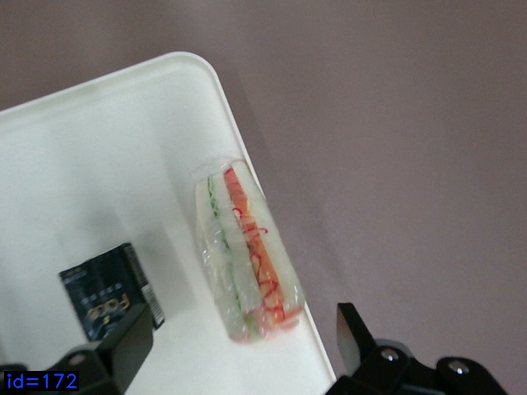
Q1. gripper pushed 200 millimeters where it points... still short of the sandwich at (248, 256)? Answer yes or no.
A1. no

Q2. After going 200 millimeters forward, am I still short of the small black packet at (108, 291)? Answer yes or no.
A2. no

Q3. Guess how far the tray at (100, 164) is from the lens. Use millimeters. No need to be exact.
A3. ~282 millimeters

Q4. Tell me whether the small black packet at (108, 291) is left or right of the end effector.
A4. left

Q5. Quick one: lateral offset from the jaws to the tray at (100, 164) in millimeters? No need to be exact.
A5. 140 millimeters left

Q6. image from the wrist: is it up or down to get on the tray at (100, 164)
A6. up

